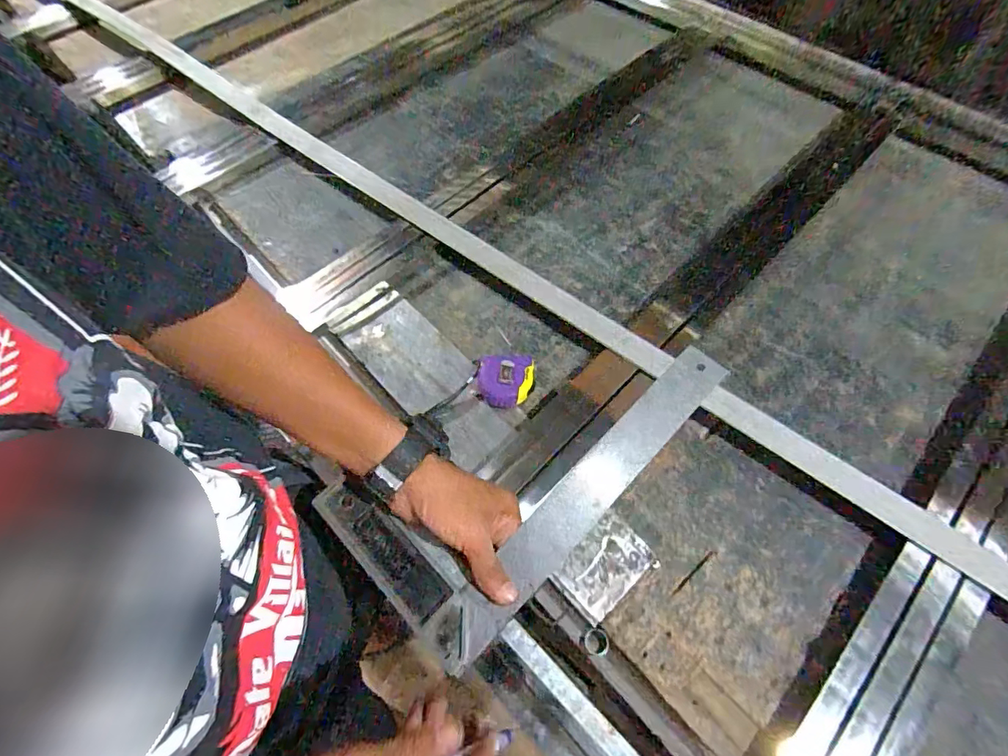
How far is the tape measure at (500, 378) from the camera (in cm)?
63.8
